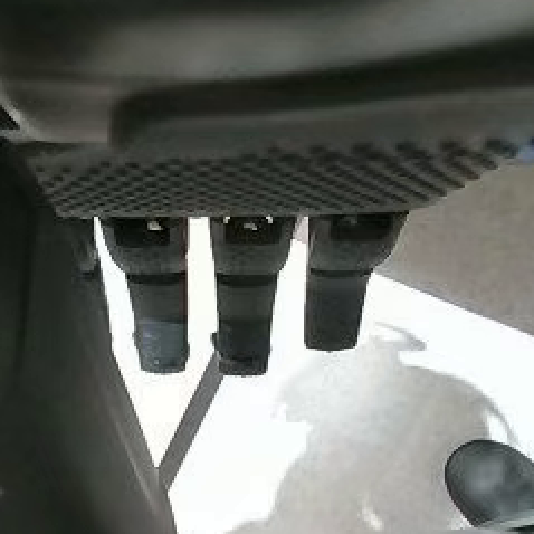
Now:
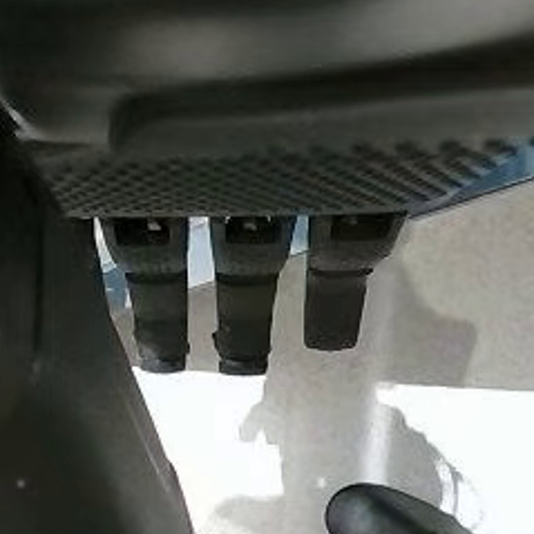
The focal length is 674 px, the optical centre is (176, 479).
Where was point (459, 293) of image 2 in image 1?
out of view
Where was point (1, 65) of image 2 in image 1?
on the gripper
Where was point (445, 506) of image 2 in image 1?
out of view
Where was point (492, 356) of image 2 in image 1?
out of view
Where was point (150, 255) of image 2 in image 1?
on the gripper
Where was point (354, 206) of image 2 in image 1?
on the gripper
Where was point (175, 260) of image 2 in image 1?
on the gripper
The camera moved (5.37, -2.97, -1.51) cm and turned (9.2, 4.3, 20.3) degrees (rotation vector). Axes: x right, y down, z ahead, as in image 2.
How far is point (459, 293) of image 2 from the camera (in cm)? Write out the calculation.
Match in image 1: out of view, so can't triangulate
Estimated depth ≈ 64.8 cm
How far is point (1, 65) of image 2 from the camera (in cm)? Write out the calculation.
Match in image 1: it moves with the camera, so can't triangulate
Estimated depth ≈ 5.0 cm
